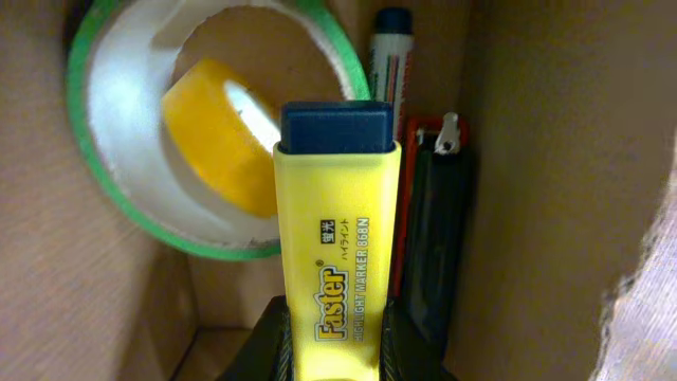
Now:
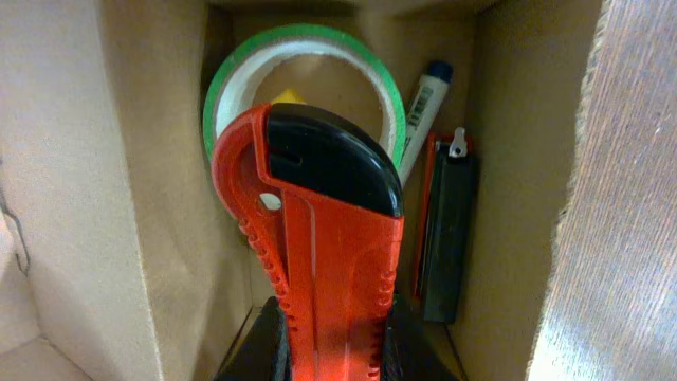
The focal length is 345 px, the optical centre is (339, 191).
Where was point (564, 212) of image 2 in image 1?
[631, 281]
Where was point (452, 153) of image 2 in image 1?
[439, 149]
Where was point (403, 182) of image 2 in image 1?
hidden
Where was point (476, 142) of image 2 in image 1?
[474, 131]
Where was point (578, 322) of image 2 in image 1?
hidden
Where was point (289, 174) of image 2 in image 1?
moved
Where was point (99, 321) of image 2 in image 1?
out of view
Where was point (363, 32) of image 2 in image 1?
out of view
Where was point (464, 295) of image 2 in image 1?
[456, 332]
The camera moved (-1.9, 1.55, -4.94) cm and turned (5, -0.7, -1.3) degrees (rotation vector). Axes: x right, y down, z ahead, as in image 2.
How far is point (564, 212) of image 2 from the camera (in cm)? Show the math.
Match in image 1: (631, 281)
Lens distortion: small
With the camera's turn undone = (631, 281) rotated by (-5, 0.7, 1.3) degrees = (644, 322)
Disparity in y = 322 - 212 = 110 px
Pixels from centre = 322 - 191 = 131 px
Depth = (focal length × move down - pixels from centre × move ahead) / disparity = (345 × 1.55 - 131 × (-4.94)) / 110 = (534.75 - (-647.14)) / 110 = 1181.89 / 110 = 10.7 cm
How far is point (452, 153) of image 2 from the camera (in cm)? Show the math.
Match in image 1: (439, 149)
Lens distortion: small
With the camera's turn undone = (439, 149) rotated by (-5, 0.7, 1.3) degrees = (444, 182)
Disparity in y = 182 - 153 = 29 px
Pixels from centre = 182 - 191 = -9 px
Depth = (focal length × move down - pixels from centre × move ahead) / disparity = (345 × 1.55 - (-9) × (-4.94)) / 29 = (534.75 - 44.46) / 29 = 490.29 / 29 = 16.9 cm
